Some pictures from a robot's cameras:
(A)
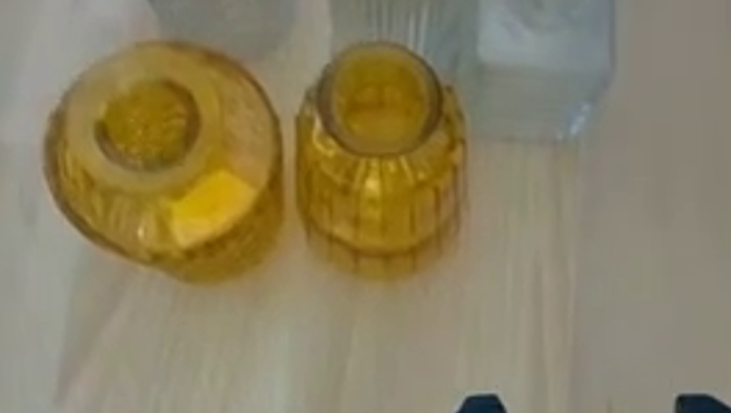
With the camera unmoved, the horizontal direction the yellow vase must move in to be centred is right.
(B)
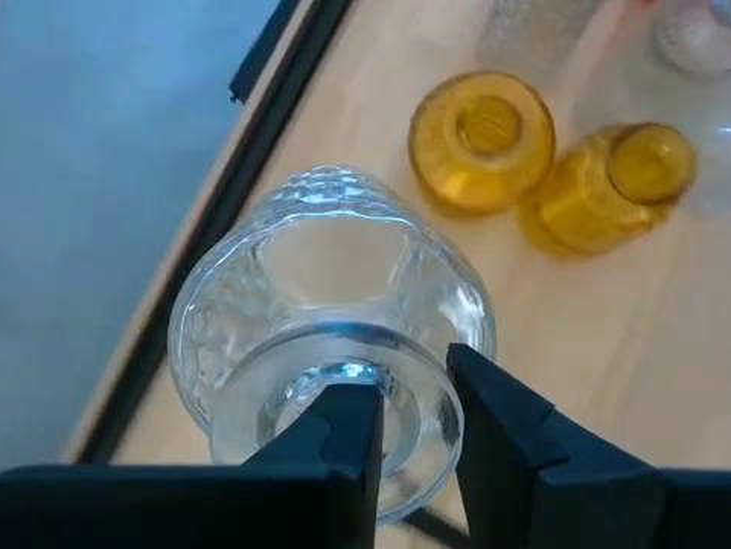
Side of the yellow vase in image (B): right.
